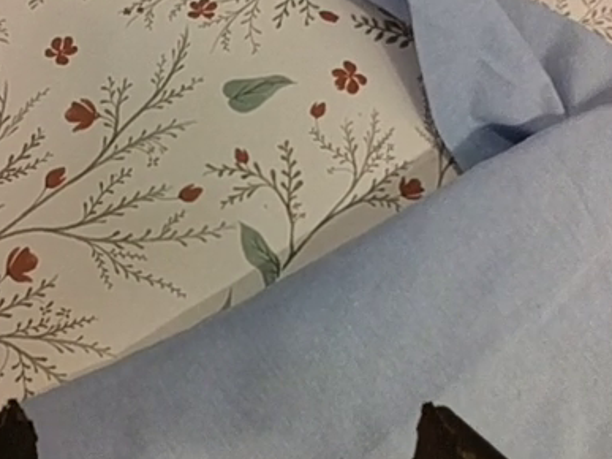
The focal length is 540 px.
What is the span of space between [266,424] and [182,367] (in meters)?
0.040

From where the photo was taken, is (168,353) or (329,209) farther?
(329,209)

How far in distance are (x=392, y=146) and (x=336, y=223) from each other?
0.150 feet

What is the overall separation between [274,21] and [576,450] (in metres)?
0.248

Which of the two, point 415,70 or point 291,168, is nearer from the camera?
point 291,168

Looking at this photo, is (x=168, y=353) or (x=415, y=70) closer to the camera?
(x=168, y=353)

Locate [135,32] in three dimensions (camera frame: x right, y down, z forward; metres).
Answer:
(-0.082, -0.096, 0.241)

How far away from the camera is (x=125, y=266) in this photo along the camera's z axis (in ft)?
0.699

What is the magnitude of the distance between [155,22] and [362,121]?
0.368ft

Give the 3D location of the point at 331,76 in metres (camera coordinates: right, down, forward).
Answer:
(0.013, -0.071, 0.246)

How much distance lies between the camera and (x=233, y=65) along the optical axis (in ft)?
0.794

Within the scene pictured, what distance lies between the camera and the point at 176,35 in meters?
0.243

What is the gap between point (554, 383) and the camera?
21.8cm

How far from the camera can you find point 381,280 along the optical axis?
0.208 metres

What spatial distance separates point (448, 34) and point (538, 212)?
8.9 centimetres

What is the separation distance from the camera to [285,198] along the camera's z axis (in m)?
0.229

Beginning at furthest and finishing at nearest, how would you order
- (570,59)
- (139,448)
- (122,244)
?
(570,59)
(122,244)
(139,448)

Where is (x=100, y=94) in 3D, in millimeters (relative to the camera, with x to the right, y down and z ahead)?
(-95, -62, 231)

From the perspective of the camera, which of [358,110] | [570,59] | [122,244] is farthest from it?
[570,59]

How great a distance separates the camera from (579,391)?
218 millimetres

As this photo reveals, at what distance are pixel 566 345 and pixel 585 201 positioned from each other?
64mm

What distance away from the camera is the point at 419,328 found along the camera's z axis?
0.210 meters

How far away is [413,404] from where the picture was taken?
21.0 centimetres
